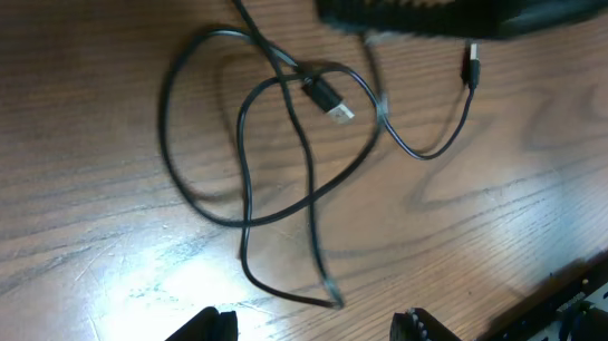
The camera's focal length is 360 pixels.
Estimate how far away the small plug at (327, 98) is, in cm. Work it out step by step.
True size ~ 3.9 cm
Endpoints: (308, 79), (349, 121)
Size in pixels = sqrt((349 - 308)**2 + (121 - 79)**2) = 59 px
Distance = focal length * true size / size in pixels = 360 * 3.9 / 59 = 23.8 cm
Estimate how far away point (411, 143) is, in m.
0.271
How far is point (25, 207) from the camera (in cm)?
17.1
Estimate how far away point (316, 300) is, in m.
0.253
